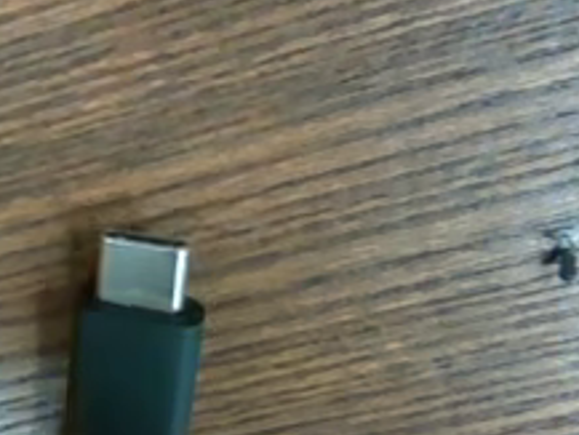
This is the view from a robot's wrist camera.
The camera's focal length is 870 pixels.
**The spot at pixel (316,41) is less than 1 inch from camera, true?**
No

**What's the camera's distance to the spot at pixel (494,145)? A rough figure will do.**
3 inches

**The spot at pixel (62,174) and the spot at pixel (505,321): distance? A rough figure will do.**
2 inches

